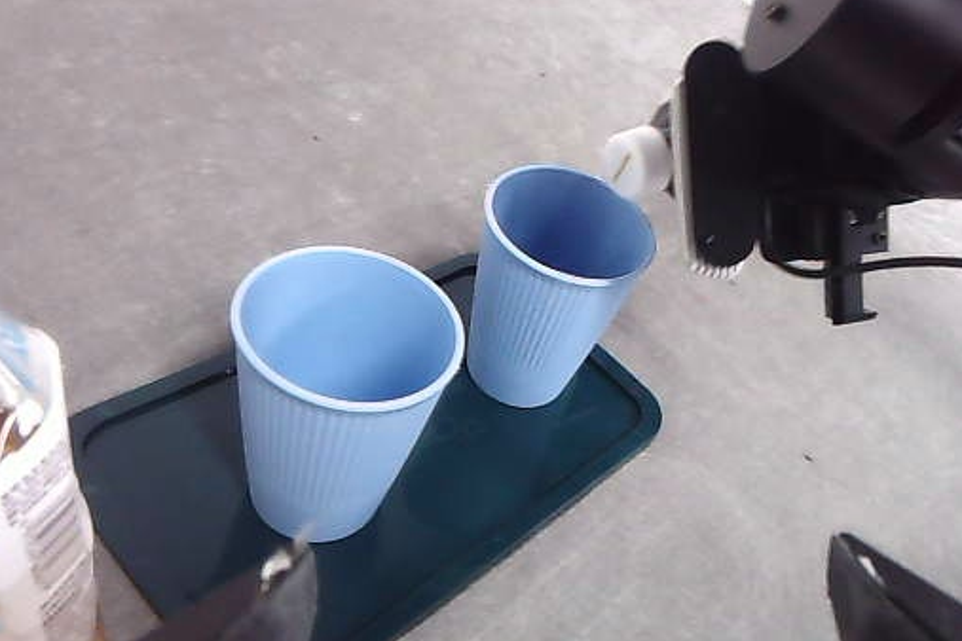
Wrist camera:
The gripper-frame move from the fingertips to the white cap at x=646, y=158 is 2.9cm right, 2.2cm up and 26.7cm forward.
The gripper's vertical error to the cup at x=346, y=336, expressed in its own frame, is 4.9cm down.
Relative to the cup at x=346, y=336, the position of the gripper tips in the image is lower.
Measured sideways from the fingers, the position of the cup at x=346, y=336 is 9.8cm left.
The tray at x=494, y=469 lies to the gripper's left.
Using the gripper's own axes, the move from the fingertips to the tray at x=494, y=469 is 4.1cm left, 13.3cm down and 28.0cm forward.
